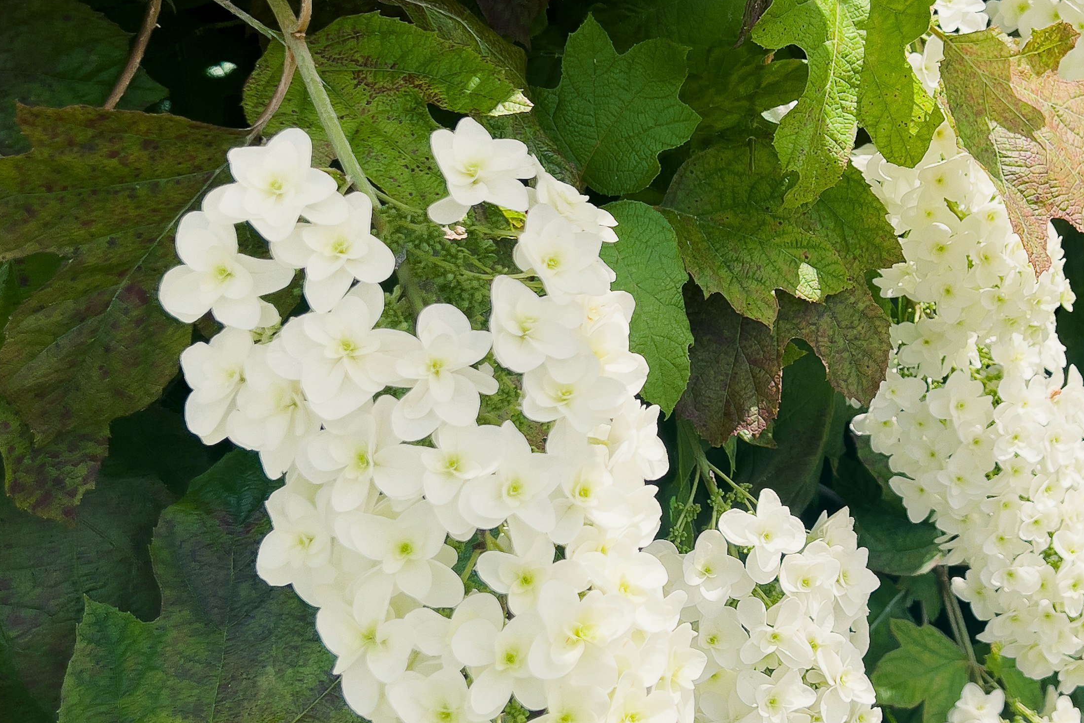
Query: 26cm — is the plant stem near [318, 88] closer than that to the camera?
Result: No
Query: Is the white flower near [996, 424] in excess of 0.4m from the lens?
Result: Yes
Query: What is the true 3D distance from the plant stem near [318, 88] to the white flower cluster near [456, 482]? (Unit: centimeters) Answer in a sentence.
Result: The vector from the plant stem near [318, 88] to the white flower cluster near [456, 482] has a length of 13cm.
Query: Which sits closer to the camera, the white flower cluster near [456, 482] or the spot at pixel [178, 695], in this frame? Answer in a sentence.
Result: Of the white flower cluster near [456, 482] and the spot at pixel [178, 695], the camera is closer to the white flower cluster near [456, 482].
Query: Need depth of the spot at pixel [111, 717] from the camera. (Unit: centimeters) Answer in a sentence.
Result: Relative to the camera, the spot at pixel [111, 717] sits at a depth of 69cm.
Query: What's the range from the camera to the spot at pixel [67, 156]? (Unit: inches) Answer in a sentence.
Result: The camera is separated from the spot at pixel [67, 156] by 25in.
